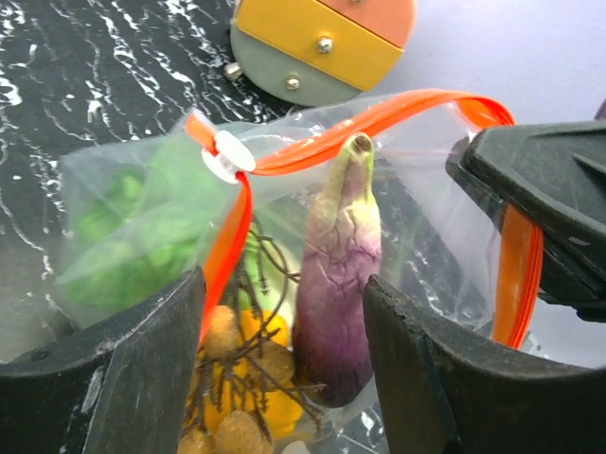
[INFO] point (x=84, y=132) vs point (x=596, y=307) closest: point (x=596, y=307)
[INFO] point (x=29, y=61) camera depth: 44.1cm
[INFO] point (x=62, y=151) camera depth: 41.1cm
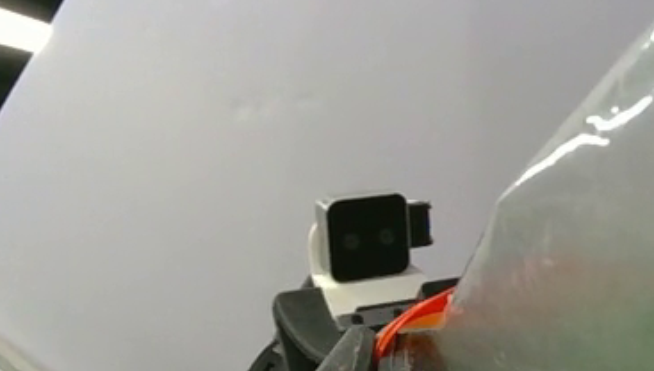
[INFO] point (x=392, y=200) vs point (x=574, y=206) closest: point (x=574, y=206)
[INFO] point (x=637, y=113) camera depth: 26.8cm
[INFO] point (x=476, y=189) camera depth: 71.1cm
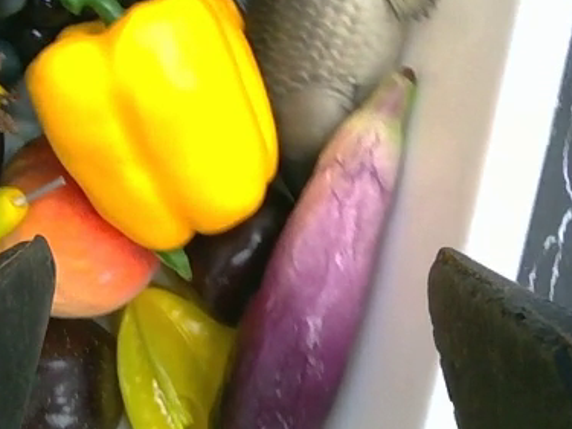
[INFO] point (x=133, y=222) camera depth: 21.5cm
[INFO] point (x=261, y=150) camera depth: 21.9cm
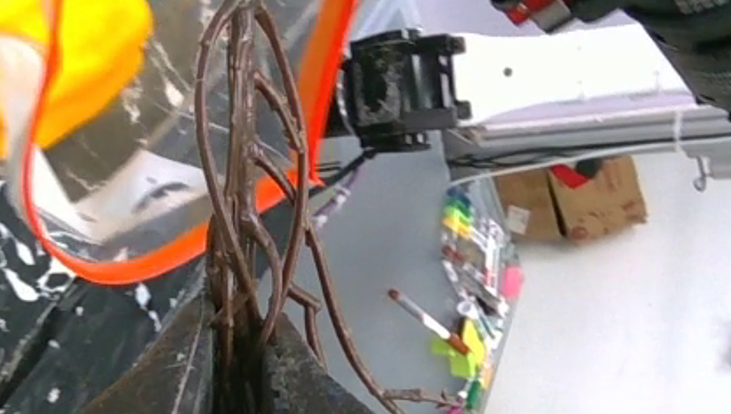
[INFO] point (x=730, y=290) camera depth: 258.2cm
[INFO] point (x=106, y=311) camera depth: 45.0cm
